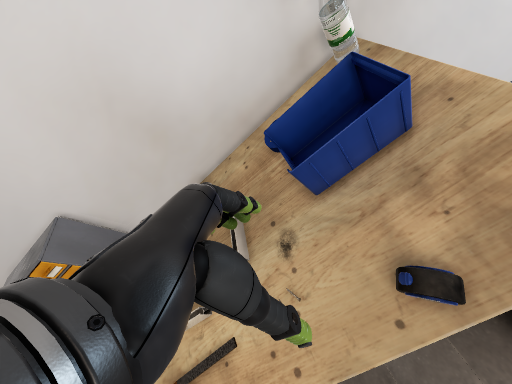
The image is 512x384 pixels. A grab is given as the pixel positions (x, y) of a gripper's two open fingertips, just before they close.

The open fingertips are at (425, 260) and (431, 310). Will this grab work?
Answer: Yes

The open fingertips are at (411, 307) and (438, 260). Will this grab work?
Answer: Yes

